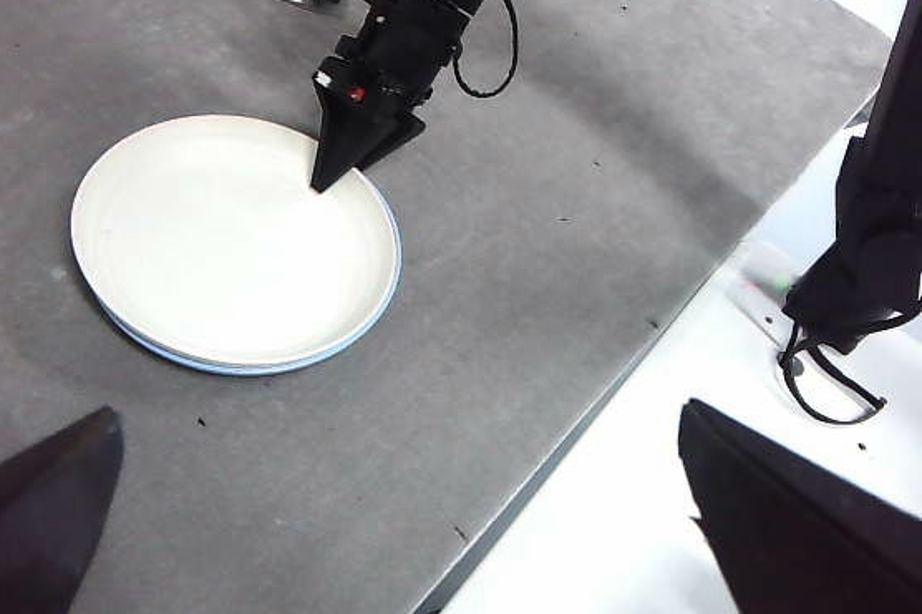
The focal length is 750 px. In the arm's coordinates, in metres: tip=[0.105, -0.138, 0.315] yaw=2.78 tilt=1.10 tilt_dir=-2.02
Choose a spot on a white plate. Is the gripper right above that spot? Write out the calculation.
White plate: at (228, 234)
Where the gripper would land: below the image
Error right in the image: about -0.074 m
Error up in the image: about 0.283 m
Image right, in the arm's axes = (cos(yaw), sin(yaw)) = (cos(2.78), sin(2.78)) = (-0.935, 0.354)
Image up, in the arm's axes = (-sin(yaw), cos(yaw)) = (-0.354, -0.935)
Move = error right * image right + error up * image up = -0.074 * (-0.935, 0.354) + 0.283 * (-0.354, -0.935) = (-0.031, -0.291) m
Goal = tip + move = (0.105, -0.138) + (-0.031, -0.291) = (0.074, -0.429) m
Distance to move = sqrt((-0.031)^2 + (-0.291)^2) = 0.293 m
Lined up (within 0.02 m)? 0.293 >= 0.02, so no
